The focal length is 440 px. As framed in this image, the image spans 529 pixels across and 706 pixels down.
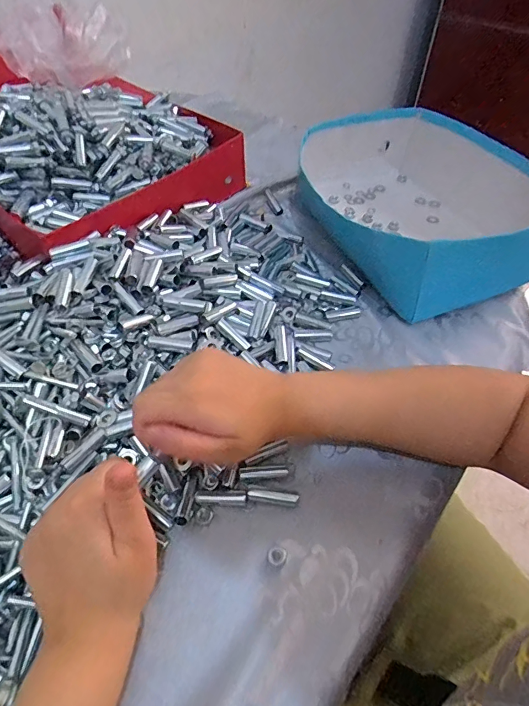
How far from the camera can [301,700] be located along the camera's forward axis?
0.899 feet

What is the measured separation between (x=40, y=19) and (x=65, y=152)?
0.202 m

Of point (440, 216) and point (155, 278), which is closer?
point (155, 278)

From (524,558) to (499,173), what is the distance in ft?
3.008

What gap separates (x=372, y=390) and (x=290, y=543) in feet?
0.421

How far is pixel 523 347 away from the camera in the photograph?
0.452m

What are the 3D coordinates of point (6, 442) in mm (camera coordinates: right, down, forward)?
(-200, 69, 342)

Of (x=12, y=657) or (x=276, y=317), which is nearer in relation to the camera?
(x=12, y=657)

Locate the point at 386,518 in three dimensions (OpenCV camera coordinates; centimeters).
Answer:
(9.3, 12.5, 33.7)

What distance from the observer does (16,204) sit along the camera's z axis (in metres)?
0.472

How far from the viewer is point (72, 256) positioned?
1.425 ft

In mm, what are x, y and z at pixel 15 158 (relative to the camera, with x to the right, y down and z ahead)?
(-275, -215, 472)

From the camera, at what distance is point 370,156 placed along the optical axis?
0.639 m

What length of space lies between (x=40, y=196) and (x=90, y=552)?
0.415m

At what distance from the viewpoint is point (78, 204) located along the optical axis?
502mm

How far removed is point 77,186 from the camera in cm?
49.6

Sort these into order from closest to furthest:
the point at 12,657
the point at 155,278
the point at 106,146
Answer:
the point at 12,657, the point at 155,278, the point at 106,146

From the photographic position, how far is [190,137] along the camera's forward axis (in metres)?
0.561

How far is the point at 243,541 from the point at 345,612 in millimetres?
83

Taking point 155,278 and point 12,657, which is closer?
point 12,657

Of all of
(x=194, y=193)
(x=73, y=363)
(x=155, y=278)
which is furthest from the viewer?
(x=194, y=193)

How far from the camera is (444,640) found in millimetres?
451

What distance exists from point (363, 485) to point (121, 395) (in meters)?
0.212
